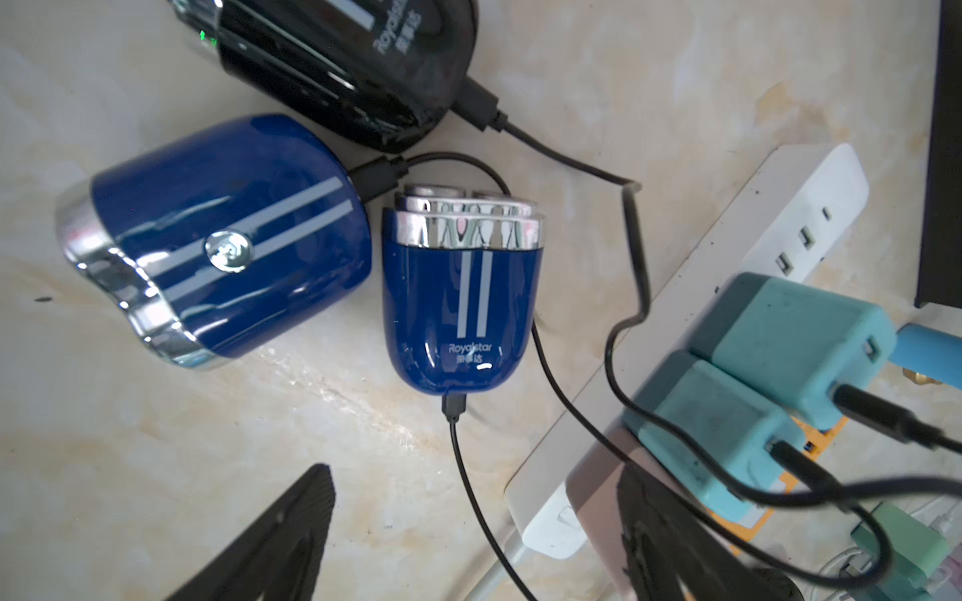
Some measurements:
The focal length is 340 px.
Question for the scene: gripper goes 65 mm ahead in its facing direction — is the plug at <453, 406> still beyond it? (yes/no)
No
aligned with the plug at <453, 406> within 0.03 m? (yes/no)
Yes
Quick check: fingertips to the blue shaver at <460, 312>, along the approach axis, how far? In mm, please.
29
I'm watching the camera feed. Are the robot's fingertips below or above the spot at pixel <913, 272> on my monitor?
Below
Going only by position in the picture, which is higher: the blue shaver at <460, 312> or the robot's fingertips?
The blue shaver at <460, 312>
